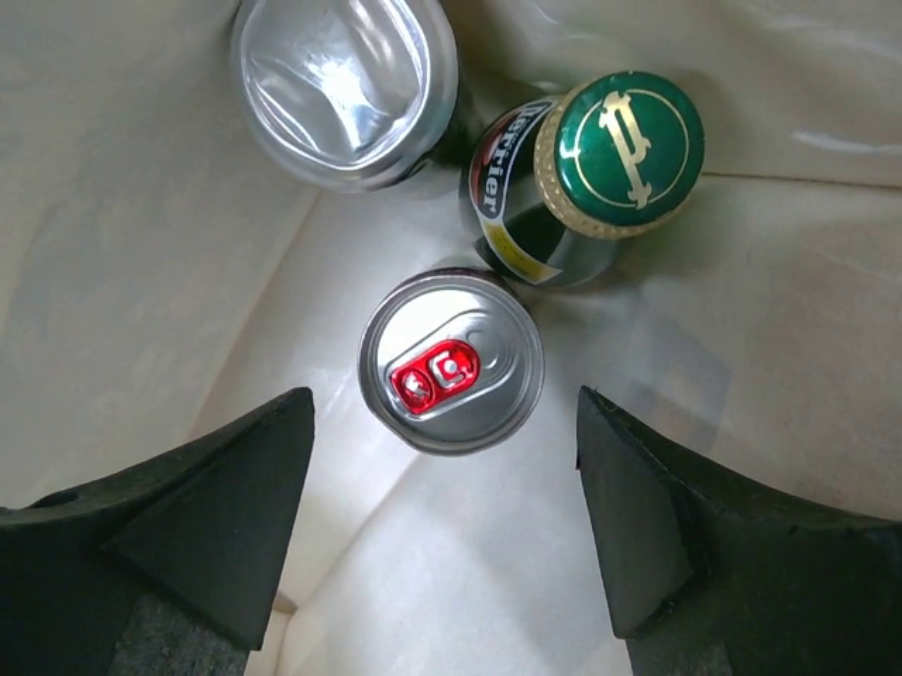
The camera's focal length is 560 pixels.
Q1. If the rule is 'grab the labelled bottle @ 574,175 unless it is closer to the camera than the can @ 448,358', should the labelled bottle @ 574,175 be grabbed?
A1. No.

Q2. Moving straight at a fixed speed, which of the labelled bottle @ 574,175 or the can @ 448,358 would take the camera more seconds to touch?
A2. The can.

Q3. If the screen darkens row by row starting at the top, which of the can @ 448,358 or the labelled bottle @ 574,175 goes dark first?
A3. The labelled bottle.

